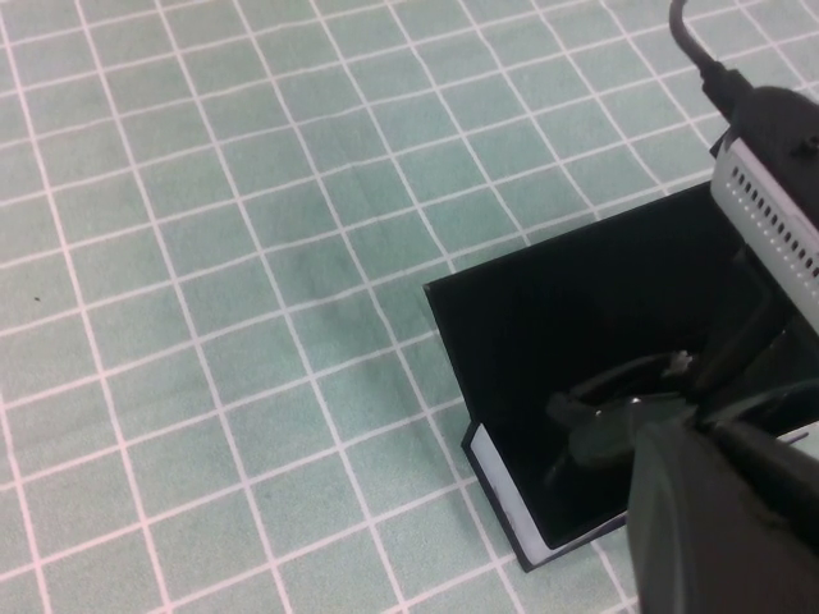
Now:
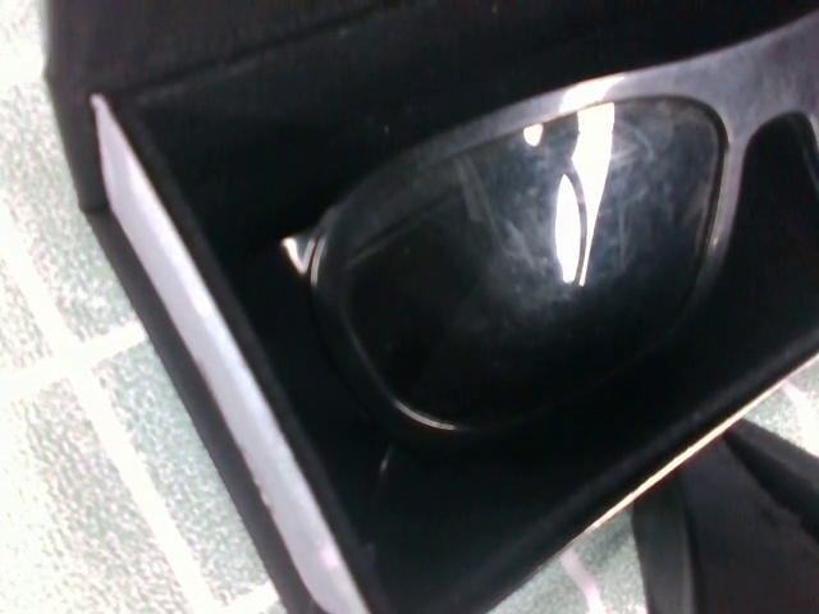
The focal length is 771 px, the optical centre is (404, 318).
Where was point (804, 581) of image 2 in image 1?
on the gripper
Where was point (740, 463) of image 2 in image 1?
on the gripper
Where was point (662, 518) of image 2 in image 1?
on the gripper
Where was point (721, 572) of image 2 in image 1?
on the gripper
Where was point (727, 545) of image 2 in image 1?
on the gripper
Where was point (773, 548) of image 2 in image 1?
on the gripper
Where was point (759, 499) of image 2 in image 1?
on the gripper
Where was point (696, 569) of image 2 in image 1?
on the gripper
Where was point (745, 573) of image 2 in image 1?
on the gripper
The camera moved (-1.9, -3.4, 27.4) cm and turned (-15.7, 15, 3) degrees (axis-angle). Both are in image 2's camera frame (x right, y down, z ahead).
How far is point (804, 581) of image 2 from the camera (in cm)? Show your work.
In image 1: it moves with the camera, so can't triangulate
Estimated depth ≈ 7.2 cm
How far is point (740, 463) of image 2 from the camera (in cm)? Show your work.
In image 1: it moves with the camera, so can't triangulate
Estimated depth ≈ 9.7 cm
